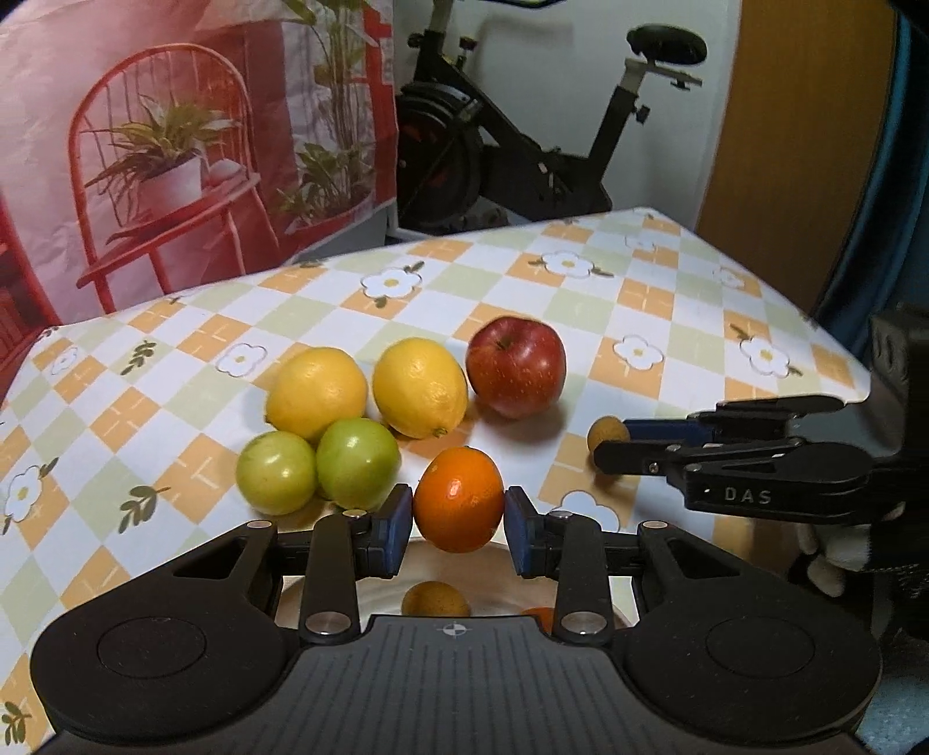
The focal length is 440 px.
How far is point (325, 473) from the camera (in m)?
0.215
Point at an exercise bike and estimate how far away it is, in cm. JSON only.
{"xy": [446, 166], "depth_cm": 121.1}
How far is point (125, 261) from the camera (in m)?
0.596
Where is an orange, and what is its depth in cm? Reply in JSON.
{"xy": [459, 491], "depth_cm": 14.8}
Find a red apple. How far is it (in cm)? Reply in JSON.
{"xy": [514, 360], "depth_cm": 24.3}
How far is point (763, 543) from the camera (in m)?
0.208
